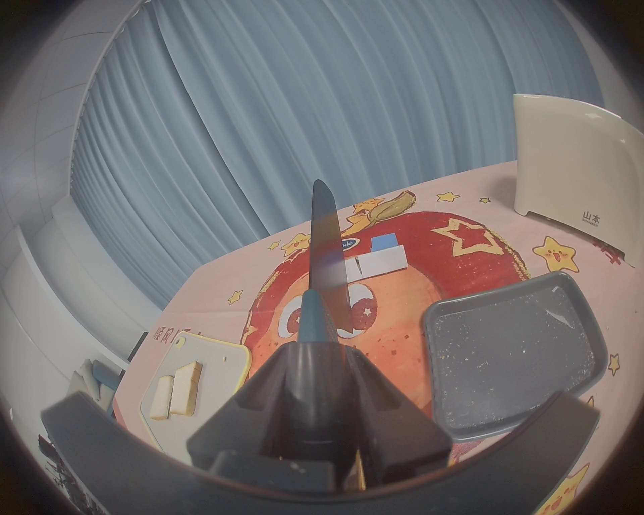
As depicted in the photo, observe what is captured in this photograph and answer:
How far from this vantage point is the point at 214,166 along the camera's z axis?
0.802 m

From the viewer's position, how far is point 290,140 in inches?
30.02

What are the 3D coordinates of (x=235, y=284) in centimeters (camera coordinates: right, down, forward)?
(-18.7, 5.8, 34.8)

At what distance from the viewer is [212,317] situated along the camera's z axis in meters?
0.293

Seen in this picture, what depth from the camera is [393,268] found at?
0.191m

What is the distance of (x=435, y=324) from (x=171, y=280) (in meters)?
2.439

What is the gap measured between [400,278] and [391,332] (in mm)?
66

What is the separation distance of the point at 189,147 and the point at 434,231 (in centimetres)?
121.7

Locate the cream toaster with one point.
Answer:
(576, 167)

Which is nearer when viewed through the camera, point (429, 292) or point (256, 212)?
point (429, 292)

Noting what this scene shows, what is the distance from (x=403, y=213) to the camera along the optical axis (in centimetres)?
28.2

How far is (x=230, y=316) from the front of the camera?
270mm

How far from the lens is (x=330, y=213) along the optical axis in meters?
0.162

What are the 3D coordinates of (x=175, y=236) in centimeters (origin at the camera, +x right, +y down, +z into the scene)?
(-125.5, -18.2, 121.2)

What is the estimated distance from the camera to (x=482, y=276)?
0.444ft

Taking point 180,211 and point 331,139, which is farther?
point 180,211

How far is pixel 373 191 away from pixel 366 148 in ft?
0.702

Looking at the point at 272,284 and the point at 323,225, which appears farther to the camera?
the point at 272,284
